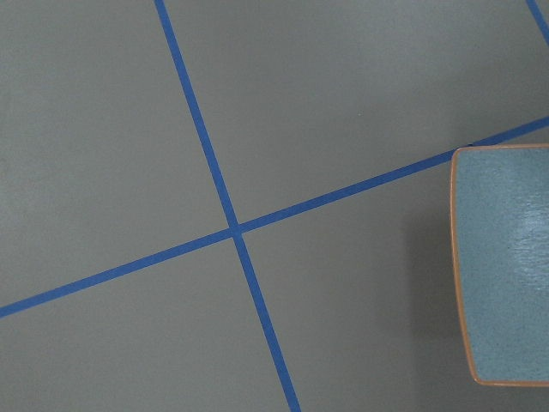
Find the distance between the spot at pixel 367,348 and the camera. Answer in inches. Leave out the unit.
15.7

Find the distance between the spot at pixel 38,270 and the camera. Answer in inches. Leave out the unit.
16.4

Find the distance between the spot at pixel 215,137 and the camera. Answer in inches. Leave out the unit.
17.1

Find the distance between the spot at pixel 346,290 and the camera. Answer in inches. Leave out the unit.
16.0

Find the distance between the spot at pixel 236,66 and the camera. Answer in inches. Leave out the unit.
17.6

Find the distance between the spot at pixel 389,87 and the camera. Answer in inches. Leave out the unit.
17.3

